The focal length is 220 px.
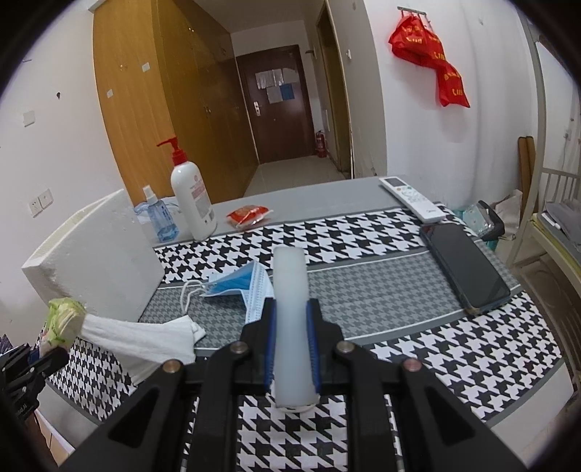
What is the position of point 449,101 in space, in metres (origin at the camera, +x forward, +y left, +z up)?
(0.832, -0.920, 0.848)

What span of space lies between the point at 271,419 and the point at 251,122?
3945 mm

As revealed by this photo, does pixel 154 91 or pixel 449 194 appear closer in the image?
pixel 154 91

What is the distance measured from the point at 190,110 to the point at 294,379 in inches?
72.76

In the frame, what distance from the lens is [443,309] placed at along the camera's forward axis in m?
0.194

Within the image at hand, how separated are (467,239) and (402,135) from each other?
1116mm

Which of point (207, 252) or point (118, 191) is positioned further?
point (207, 252)

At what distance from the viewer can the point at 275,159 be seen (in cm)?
371.6

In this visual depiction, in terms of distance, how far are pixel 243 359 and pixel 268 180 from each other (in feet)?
10.075

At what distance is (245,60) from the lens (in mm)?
2637

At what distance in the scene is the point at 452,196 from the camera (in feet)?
4.178

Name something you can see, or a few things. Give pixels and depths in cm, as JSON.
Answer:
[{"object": "houndstooth cloth", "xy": [399, 326], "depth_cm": 19.4}, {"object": "blue face mask", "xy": [239, 287], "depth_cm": 24.2}, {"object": "red packet", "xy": [248, 214], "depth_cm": 39.3}, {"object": "spray bottle", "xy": [158, 218], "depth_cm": 40.7}, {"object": "phone", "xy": [464, 268], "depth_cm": 21.2}, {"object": "pump bottle", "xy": [190, 196], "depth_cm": 35.3}]

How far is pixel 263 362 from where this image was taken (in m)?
0.074

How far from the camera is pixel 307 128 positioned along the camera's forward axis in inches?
133.60

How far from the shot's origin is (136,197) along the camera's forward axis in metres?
1.415

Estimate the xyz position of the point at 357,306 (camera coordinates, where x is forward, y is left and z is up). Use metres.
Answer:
(0.226, -0.072, -0.064)

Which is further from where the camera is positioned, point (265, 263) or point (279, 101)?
point (279, 101)

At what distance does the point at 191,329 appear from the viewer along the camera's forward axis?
22.0cm
